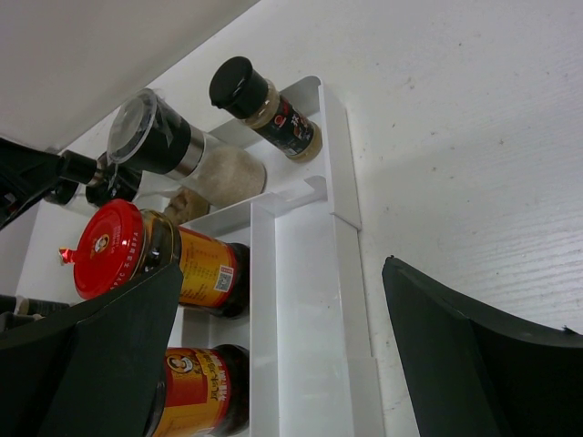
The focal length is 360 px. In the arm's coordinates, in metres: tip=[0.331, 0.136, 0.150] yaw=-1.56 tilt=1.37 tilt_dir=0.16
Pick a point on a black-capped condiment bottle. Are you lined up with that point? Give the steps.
Black-capped condiment bottle: pixel (240, 90)
Going straight down, the gripper lands at: (398, 314)
Error right in the image ≈ -0.049 m
Error up in the image ≈ 0.145 m
Image right, in the arm's axes = (cos(yaw), sin(yaw)) = (cos(-1.56), sin(-1.56)) = (0.011, -1.000)
Image up, in the arm's axes = (-sin(yaw), cos(yaw)) = (1.000, 0.011)
Move = error right * image right + error up * image up = -0.049 * (0.011, -1.000) + 0.145 * (1.000, 0.011) = (0.144, 0.051) m
Target = tip + move = (0.331, 0.136) + (0.144, 0.051) = (0.475, 0.187) m
Distance to move = sqrt(0.144^2 + 0.051^2) = 0.153 m
Lined up (within 0.02 m)? 0.153 >= 0.02, so no
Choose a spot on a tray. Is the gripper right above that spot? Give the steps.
Tray: pixel (304, 331)
Going straight down, the gripper lands at: (398, 314)
Error right in the image ≈ -0.074 m
Error up in the image ≈ -0.004 m
Image right, in the arm's axes = (cos(yaw), sin(yaw)) = (cos(-1.56), sin(-1.56)) = (0.011, -1.000)
Image up, in the arm's axes = (-sin(yaw), cos(yaw)) = (1.000, 0.011)
Move = error right * image right + error up * image up = -0.074 * (0.011, -1.000) + (-0.004) * (1.000, 0.011) = (-0.005, 0.074) m
Target = tip + move = (0.331, 0.136) + (-0.005, 0.074) = (0.326, 0.210) m
Distance to move = sqrt((-0.005)^2 + 0.074^2) = 0.074 m
Lined up (within 0.02 m)? 0.074 >= 0.02, so no
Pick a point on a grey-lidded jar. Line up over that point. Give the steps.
Grey-lidded jar: pixel (152, 140)
Going straight down, the gripper lands at: (398, 314)
Error right in the image ≈ -0.115 m
Error up in the image ≈ 0.119 m
Image right, in the arm's axes = (cos(yaw), sin(yaw)) = (cos(-1.56), sin(-1.56)) = (0.011, -1.000)
Image up, in the arm's axes = (-sin(yaw), cos(yaw)) = (1.000, 0.011)
Move = error right * image right + error up * image up = -0.115 * (0.011, -1.000) + 0.119 * (1.000, 0.011) = (0.118, 0.116) m
Target = tip + move = (0.331, 0.136) + (0.118, 0.116) = (0.449, 0.252) m
Distance to move = sqrt(0.118^2 + 0.116^2) = 0.165 m
Already lined up (within 0.02 m)? 0.165 >= 0.02, so no
